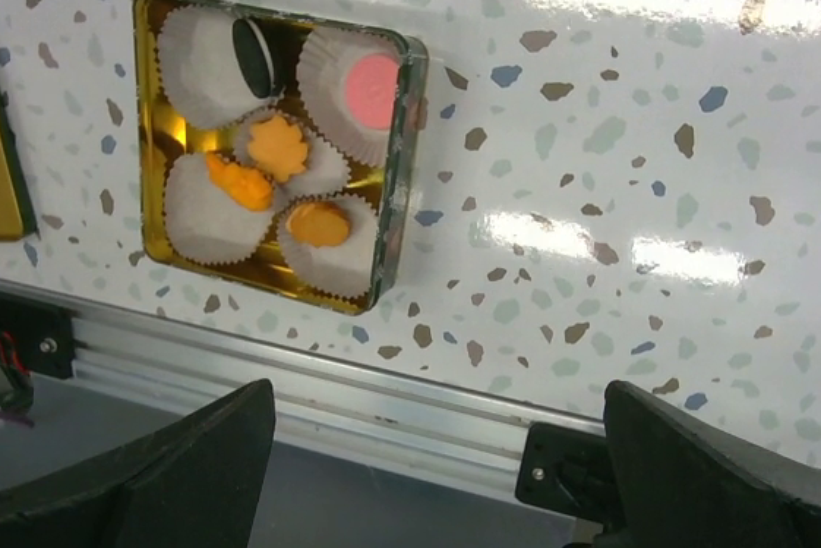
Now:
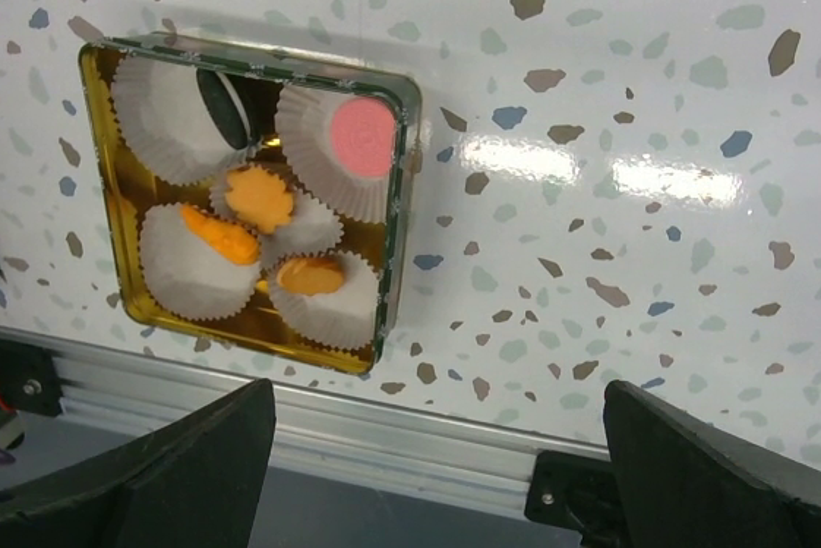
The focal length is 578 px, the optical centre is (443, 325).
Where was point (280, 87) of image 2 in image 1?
[303, 38]
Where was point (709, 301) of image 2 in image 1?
[695, 258]
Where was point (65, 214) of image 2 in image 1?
[102, 172]
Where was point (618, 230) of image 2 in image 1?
[606, 185]
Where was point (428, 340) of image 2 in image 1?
[425, 300]
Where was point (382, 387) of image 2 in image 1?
[379, 351]
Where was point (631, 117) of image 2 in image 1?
[616, 75]
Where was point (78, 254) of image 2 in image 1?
[109, 211]
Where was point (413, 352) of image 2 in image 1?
[411, 312]
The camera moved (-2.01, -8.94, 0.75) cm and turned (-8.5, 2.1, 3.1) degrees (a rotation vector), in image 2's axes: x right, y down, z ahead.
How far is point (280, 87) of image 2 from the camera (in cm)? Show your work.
Match in image 1: (303, 38)
Lens distortion: small
Without the rotation = (303, 38) rotated by (8.5, -2.1, -3.1) degrees = (247, -72)
Disparity in y = -72 - 87 = -159 px
Pixels from centre = -72 - 325 = -397 px
Depth = (focal length × move down - pixels from centre × move ahead) / disparity = (578 × (-8.94) - (-397) × 0.75) / (-159) = (-5167.32 - (-297.75)) / (-159) = -4869.57 / (-159) = 30.6 cm
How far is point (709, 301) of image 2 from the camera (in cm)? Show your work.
Match in image 1: (695, 258)
Lens distortion: small
Without the rotation = (695, 258) rotated by (8.5, -2.1, -3.1) degrees = (671, 157)
Disparity in y = 157 - 301 = -144 px
Pixels from centre = 157 - 325 = -168 px
Depth = (focal length × move down - pixels from centre × move ahead) / disparity = (578 × (-8.94) - (-168) × 0.75) / (-144) = (-5167.32 - (-126)) / (-144) = -5041.32 / (-144) = 35.0 cm
